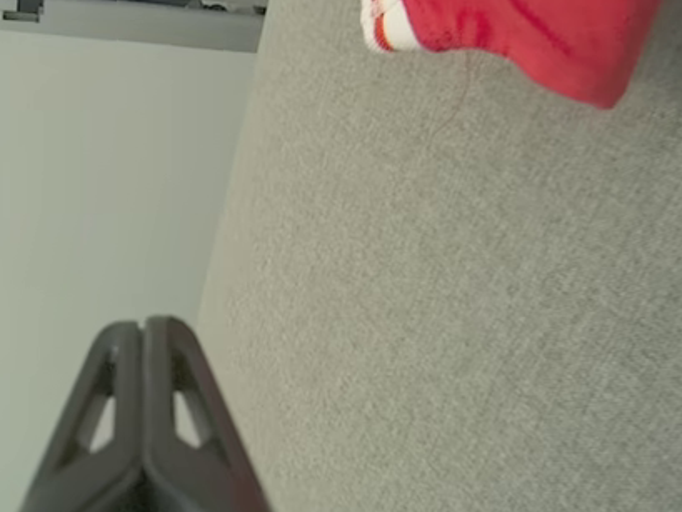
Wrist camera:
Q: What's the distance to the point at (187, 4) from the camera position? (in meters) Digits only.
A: 0.820
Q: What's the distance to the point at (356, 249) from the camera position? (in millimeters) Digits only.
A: 318
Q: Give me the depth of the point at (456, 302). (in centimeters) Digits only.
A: 26.2
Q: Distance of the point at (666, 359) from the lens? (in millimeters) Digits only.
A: 199
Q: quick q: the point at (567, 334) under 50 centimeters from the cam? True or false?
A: True.
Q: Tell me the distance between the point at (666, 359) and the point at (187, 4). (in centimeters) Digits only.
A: 71.4
